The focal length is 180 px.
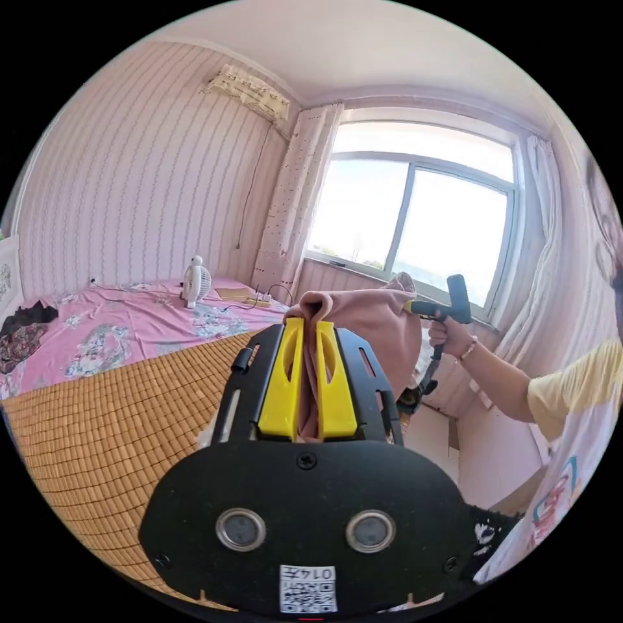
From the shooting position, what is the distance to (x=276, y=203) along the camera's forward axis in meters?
1.919

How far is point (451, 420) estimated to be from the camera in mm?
1283

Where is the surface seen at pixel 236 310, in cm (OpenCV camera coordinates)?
(-51.4, -5.1, 115.2)

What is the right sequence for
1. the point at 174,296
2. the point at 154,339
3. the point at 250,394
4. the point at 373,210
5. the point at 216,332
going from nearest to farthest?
1. the point at 250,394
2. the point at 154,339
3. the point at 216,332
4. the point at 174,296
5. the point at 373,210

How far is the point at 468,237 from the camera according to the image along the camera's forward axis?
3.835ft

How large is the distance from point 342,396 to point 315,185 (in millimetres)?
2014

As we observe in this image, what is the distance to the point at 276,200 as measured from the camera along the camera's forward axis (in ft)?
6.245

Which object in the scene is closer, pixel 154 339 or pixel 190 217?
pixel 154 339

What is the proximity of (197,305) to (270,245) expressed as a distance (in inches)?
51.00

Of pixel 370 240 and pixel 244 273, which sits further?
pixel 244 273

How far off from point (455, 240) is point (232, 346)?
6.201 feet

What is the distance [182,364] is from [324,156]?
6.925 feet

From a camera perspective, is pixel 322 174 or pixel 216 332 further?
pixel 322 174

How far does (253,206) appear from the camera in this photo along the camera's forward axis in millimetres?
1810

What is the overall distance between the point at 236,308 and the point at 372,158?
81.04 inches

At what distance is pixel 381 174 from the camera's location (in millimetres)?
1471

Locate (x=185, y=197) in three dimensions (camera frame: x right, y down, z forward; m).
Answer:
(-1.167, -1.095, 1.190)

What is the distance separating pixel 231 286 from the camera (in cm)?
159.2

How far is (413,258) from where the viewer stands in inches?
58.75

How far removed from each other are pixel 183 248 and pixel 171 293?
613 mm

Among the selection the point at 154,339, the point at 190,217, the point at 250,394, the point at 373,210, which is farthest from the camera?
the point at 373,210

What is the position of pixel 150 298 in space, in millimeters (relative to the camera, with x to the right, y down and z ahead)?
(-1126, -137, 949)

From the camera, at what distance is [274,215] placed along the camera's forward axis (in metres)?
1.972
